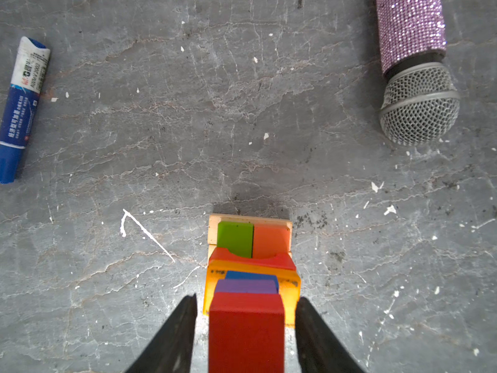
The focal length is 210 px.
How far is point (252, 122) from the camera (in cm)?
20.1
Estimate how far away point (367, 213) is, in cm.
19.5
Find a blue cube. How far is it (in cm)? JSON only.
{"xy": [250, 274], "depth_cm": 12.1}
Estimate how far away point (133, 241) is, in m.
0.20
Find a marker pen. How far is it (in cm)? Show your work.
Position in the image: (21, 110)
Endpoints: (4, 183), (36, 40)
Size in the image = √((36 − 4)² + (183 − 40)²) = 147 px
Physical size ≈ 13.1 cm
Distance from the camera = focal length × physical size ÷ size in the image = 210 × 13.1 ÷ 147 = 18.7 cm
